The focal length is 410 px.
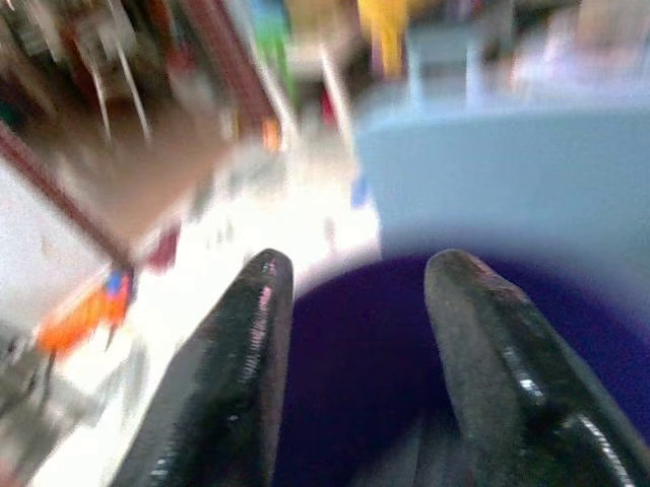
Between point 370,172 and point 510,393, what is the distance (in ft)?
1.110

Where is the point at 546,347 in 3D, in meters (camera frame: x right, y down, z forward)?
(0.034, 0.017, 0.062)

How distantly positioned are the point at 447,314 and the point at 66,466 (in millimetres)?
1235

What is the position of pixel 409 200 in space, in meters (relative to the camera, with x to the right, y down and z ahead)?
(0.081, -0.036, 0.381)

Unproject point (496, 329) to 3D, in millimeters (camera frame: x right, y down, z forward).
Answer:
(29, 15, 68)

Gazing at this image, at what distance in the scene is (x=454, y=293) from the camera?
0.082m

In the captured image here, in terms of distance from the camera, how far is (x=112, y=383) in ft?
3.693

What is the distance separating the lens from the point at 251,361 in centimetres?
6.1

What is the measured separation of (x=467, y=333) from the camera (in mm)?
75

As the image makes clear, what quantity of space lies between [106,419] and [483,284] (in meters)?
1.215

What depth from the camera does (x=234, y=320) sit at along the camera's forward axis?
0.214 ft

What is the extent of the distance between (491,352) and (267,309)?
0.038 meters

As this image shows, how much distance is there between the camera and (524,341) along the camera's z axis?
0.208 feet

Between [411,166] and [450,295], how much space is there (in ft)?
0.951

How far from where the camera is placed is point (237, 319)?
6.5 cm

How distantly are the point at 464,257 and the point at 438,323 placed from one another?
0.056ft

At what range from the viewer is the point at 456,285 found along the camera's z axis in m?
0.083

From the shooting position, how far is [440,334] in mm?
89
